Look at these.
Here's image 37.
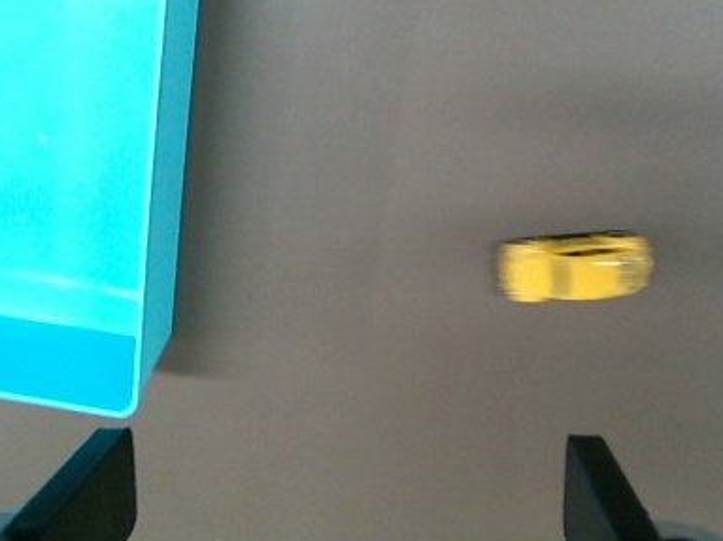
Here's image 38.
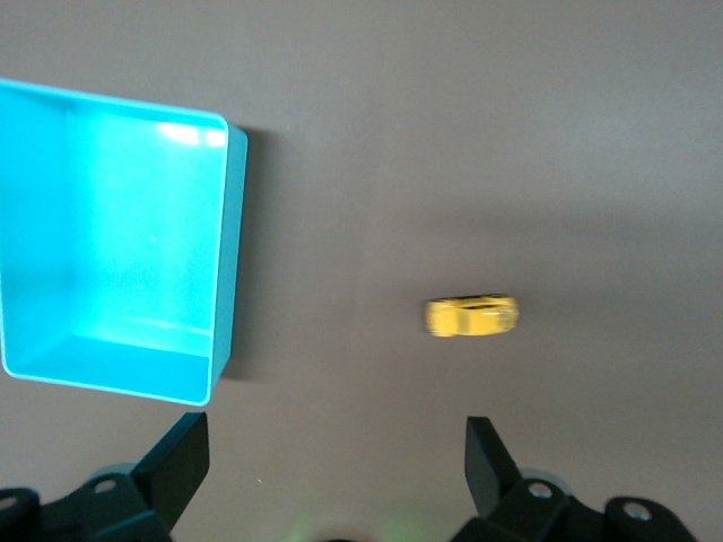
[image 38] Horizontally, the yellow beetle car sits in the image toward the right.
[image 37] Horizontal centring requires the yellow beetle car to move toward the left.
